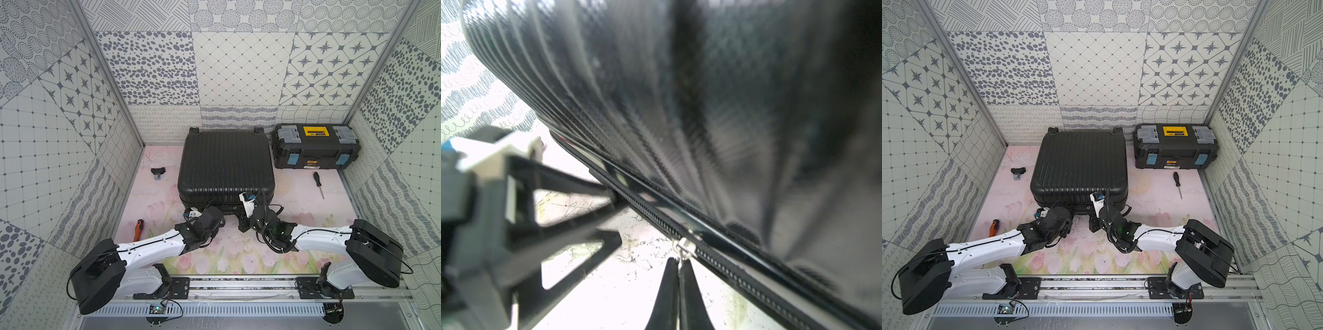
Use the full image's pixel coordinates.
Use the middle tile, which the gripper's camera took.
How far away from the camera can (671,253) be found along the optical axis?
200 mm

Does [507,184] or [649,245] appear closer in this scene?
[507,184]

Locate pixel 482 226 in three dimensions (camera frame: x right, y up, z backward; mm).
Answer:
(-80, -25, -89)

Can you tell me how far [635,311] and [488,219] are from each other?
15.8cm

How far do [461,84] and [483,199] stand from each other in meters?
0.506

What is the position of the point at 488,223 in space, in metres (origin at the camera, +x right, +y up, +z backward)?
(-0.077, -0.025, -0.090)

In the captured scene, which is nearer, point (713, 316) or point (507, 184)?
point (507, 184)

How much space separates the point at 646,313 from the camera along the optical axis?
7.20 inches

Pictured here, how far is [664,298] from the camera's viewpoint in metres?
0.069

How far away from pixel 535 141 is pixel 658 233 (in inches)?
6.01

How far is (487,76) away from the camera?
17.52 inches

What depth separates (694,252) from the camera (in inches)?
4.01

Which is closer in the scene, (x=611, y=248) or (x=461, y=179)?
(x=461, y=179)

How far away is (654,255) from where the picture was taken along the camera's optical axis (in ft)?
0.682

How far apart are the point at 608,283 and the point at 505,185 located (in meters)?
0.162

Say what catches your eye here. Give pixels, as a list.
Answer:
- zippers (648, 208)

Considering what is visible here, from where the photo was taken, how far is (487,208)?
0.302 feet

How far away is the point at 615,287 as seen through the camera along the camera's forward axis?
8.17 inches
